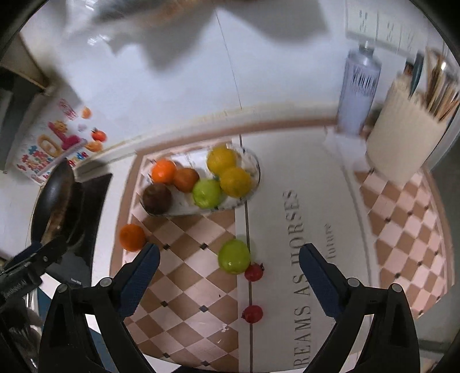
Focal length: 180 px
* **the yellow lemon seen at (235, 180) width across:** 2.2in.
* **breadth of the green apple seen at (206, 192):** 2.0in.
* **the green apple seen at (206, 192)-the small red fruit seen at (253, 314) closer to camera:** The small red fruit.
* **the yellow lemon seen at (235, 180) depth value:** 12.0in.
